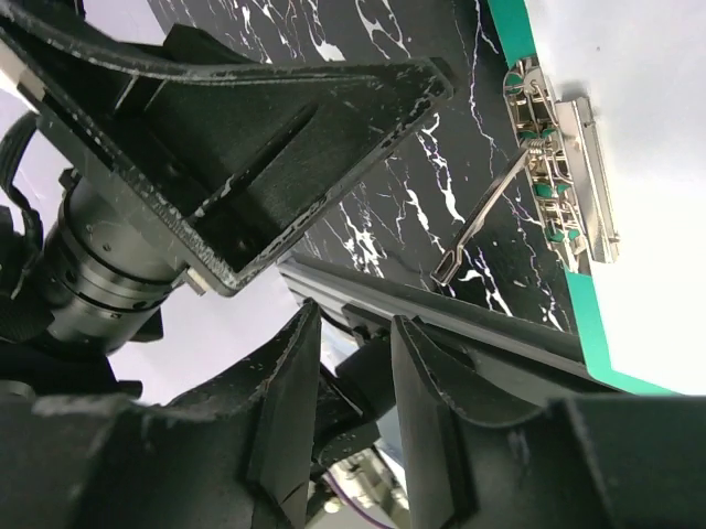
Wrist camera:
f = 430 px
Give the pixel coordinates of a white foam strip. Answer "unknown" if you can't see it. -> unknown
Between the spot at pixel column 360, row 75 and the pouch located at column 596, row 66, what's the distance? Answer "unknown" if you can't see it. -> unknown
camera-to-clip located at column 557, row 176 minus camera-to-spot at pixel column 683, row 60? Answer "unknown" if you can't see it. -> ~4.9 cm
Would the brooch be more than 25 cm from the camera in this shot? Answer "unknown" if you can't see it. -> unknown
